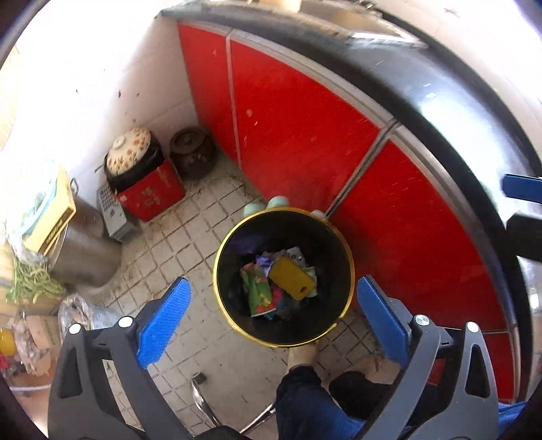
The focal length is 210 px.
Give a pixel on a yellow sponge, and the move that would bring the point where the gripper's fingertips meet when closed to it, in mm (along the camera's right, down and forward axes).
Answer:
(292,277), offset (50, 104, 369)

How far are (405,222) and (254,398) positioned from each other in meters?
0.833

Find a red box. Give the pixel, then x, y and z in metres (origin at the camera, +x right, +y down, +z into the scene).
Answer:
[152, 196], at (-0.492, -0.100, 0.753)

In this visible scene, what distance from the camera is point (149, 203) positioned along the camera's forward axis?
2.528 feet

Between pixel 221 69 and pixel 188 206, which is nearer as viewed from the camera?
pixel 221 69

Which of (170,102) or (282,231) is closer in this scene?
(282,231)

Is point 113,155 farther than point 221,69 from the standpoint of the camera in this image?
Yes

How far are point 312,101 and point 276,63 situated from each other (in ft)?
0.301

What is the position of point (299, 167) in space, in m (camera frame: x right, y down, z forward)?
(0.060, -0.119, 0.454)

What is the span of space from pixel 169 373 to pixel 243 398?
0.324 meters

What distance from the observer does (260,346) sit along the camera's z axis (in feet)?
2.298

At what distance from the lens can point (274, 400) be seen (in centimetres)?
60.7

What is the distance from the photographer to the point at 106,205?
721 mm

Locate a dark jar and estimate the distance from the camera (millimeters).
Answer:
[192, 152], 785 millimeters

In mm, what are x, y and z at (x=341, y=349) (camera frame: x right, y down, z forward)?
(284, 529, 708)

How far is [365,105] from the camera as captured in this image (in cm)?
20.3

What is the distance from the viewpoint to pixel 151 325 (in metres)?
0.068

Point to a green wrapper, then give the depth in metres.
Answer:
(258, 292), 0.521 metres

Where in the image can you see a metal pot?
[84,246]

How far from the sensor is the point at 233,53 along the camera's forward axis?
0.340 meters

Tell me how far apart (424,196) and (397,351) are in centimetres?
22.3

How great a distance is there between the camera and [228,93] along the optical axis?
48.6cm
